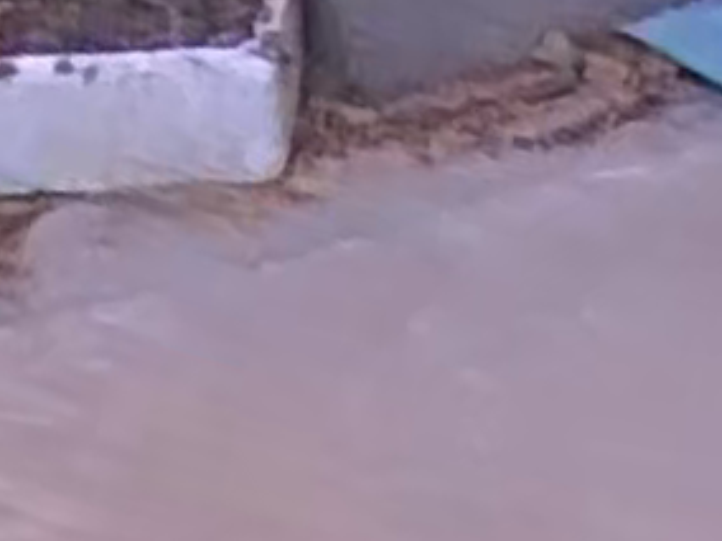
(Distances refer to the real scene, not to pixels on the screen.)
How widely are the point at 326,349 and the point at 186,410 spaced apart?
119 millimetres

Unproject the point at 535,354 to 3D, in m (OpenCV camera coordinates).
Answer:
(0.117, 0.057, 1.177)

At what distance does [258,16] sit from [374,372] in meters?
0.394

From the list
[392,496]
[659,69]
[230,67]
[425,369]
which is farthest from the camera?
[659,69]

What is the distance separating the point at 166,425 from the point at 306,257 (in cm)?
21.1

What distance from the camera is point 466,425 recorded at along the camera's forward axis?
1114 mm

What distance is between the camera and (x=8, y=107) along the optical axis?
55.19 inches

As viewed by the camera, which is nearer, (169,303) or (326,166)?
(169,303)

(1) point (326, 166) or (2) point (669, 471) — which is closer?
(2) point (669, 471)

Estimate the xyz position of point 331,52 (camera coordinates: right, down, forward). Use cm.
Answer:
(-2.7, -20.1, 161.0)

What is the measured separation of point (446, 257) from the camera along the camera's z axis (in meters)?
1.287

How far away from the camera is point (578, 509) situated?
104.8 centimetres

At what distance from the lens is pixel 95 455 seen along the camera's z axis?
1.138 metres

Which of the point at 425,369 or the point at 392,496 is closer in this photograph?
the point at 392,496

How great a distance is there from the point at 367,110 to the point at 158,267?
0.303 m

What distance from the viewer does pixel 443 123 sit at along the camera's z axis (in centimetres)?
150.6

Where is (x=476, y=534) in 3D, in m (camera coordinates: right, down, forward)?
(0.069, 0.158, 1.042)

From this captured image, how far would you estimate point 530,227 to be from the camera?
4.342 ft

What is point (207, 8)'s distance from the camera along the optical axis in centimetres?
150.3

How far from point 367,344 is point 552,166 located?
11.21 inches

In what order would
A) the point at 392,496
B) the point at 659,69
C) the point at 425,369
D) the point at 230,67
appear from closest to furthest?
the point at 392,496 → the point at 425,369 → the point at 230,67 → the point at 659,69

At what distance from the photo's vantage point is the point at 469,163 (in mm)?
1445

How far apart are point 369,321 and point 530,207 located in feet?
0.605
